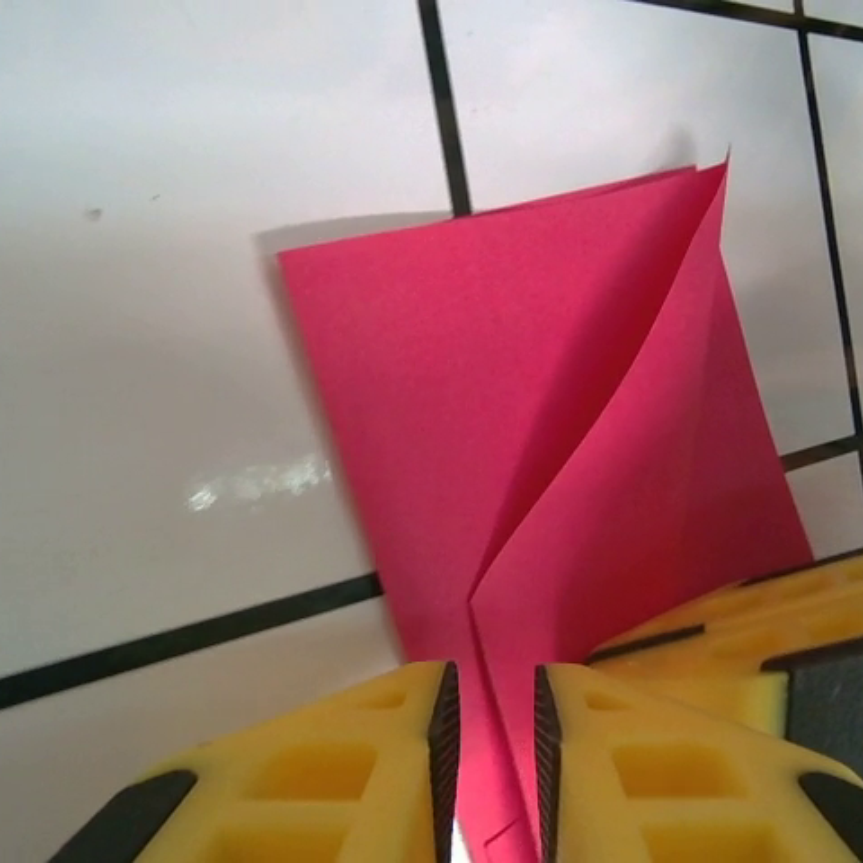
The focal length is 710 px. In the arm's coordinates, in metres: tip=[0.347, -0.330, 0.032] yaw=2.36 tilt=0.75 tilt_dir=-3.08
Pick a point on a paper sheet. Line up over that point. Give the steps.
Paper sheet: pixel (545, 450)
Where the gripper would land: (428, 662)
Error right in the image ≈ 0.021 m
Error up in the image ≈ 0.034 m
Image right, in the arm's axes = (cos(yaw), sin(yaw)) = (cos(2.36), sin(2.36)) = (-0.710, 0.704)
Image up, in the arm's axes = (-sin(yaw), cos(yaw)) = (-0.704, -0.710)
Move = error right · image right + error up · image up = 0.021 · (-0.710, 0.704) + 0.034 · (-0.704, -0.710) = (-0.039, -0.009) m
New position = tip + move = (0.347, -0.330) + (-0.039, -0.009) = (0.308, -0.339) m
Distance to move = √((-0.039)² + (-0.009)²) = 0.040 m
Lined up to begin with (within 0.02 m)? 0.040 ≥ 0.02, so no
